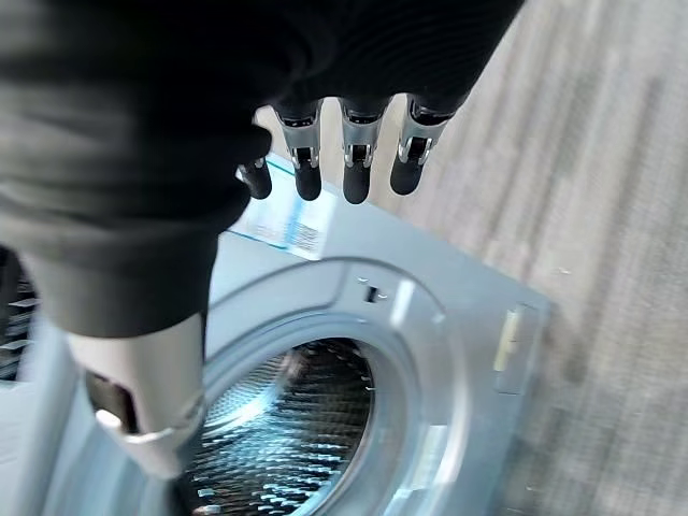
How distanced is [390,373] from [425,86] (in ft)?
1.14

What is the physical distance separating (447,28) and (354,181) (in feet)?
0.34

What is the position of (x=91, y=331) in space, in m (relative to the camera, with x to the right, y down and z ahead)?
(-0.038, 0.009, 0.055)

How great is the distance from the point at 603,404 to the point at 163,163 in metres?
0.67

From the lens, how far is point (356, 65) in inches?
2.92

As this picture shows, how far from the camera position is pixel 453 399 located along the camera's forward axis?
0.42 metres

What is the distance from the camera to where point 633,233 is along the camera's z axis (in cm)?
53.1

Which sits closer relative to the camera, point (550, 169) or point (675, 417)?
point (675, 417)

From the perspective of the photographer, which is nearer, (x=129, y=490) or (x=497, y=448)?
(x=129, y=490)

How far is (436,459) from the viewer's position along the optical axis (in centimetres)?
43.0

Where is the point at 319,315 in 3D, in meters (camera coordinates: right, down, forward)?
(-0.007, 0.038, 0.305)

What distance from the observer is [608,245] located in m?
0.55

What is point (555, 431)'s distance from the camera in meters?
0.51

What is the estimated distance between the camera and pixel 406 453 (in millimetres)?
429

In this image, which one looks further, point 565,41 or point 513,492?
point 565,41

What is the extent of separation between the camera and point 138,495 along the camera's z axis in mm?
247

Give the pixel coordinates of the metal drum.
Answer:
(286, 435)

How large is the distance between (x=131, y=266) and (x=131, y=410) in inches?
1.22
